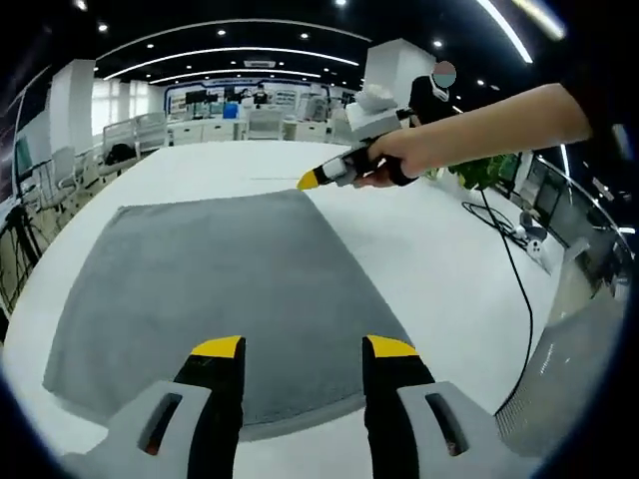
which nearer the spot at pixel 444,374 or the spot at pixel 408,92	The spot at pixel 444,374.
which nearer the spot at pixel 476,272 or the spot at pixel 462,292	The spot at pixel 462,292.
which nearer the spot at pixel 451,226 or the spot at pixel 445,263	The spot at pixel 445,263.
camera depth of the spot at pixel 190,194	38 cm.
